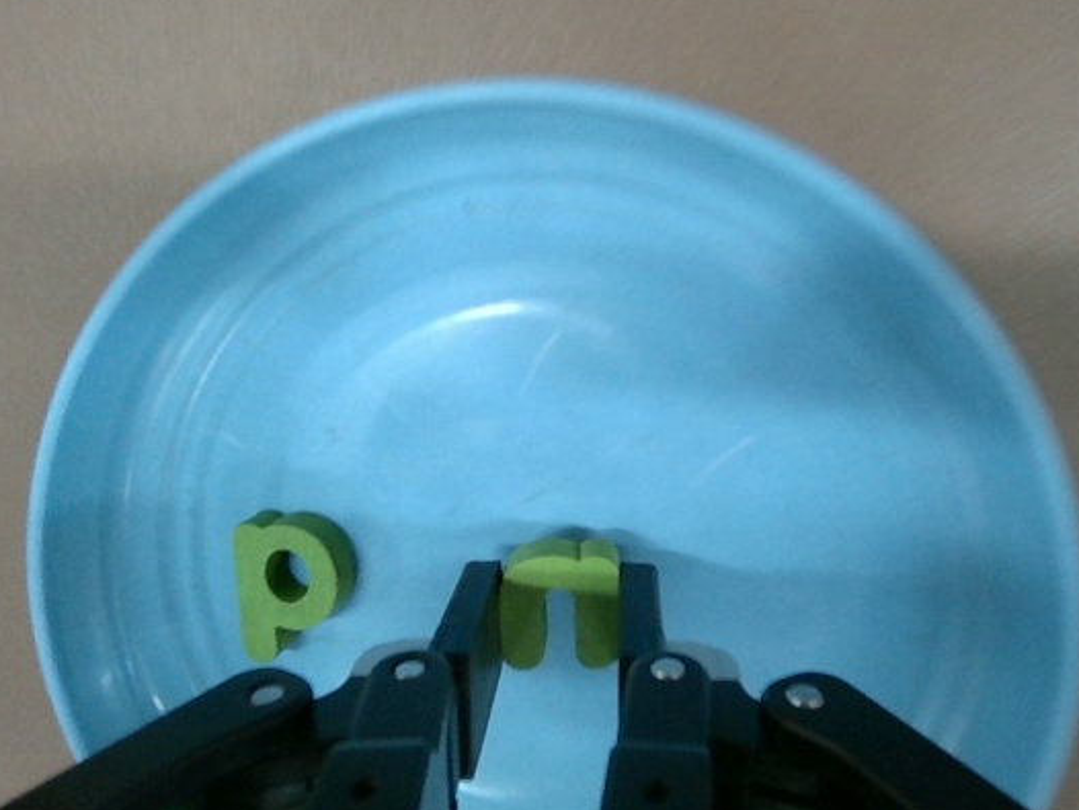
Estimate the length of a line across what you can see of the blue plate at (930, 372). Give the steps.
Real size: about 18.3 cm
Edge pixels: (52, 404), (1060, 458)
Apparent size = sqrt((1060 - 52)^2 + (458 - 404)^2) = 1009 px
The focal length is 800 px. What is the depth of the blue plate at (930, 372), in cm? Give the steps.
Distance from the camera = focal length * real size / apparent size = 800 * 18.3 / 1009 = 14.5 cm
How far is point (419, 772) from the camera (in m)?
0.088
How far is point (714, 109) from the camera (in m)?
0.157
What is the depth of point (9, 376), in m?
0.180
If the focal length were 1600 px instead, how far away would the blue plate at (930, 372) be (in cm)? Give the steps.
Distance from the camera = focal length * real size / apparent size = 1600 * 18.3 / 1009 = 29.0 cm
